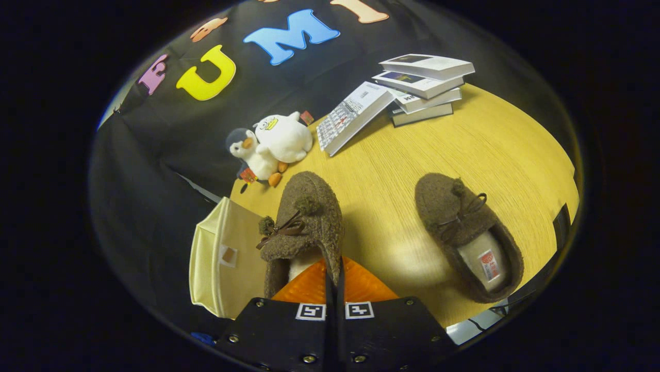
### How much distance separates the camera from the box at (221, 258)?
19.9 centimeters

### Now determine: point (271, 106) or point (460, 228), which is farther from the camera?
point (271, 106)

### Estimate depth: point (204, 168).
77.4 centimeters

